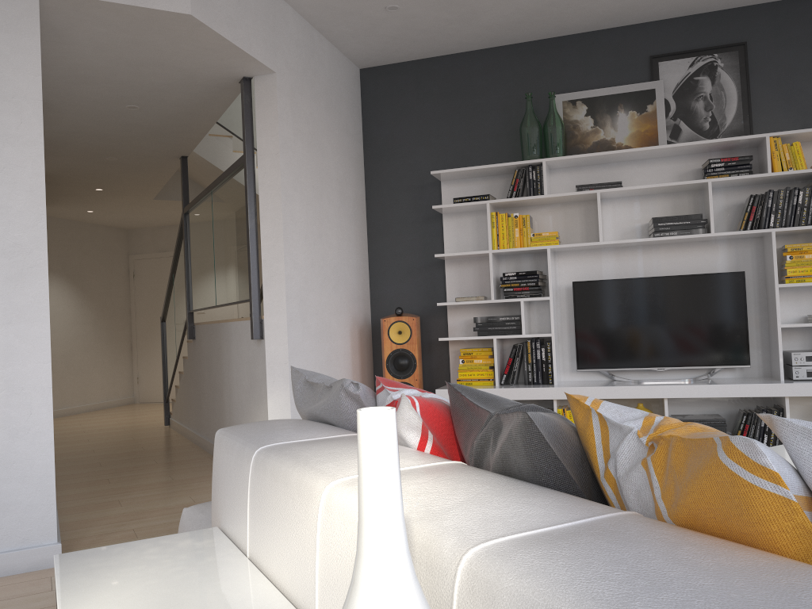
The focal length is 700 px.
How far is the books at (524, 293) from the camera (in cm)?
498.5
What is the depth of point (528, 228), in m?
4.98
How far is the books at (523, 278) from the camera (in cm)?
502.2
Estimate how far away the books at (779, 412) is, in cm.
442.9
